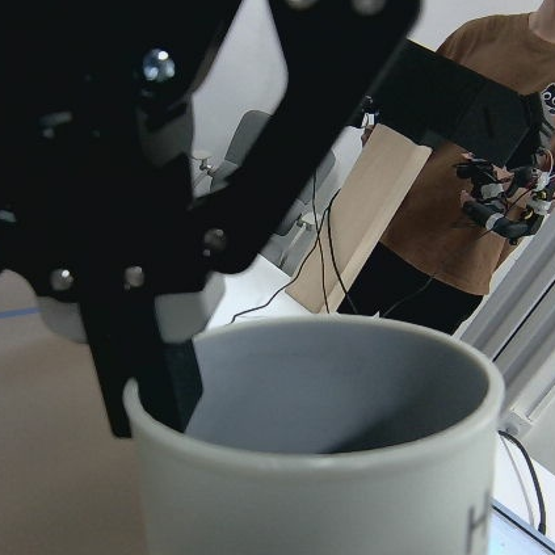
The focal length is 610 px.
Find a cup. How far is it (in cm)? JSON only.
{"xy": [324, 479], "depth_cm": 10.6}
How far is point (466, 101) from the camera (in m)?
1.05
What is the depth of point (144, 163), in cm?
11.8
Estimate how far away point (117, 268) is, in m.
0.13
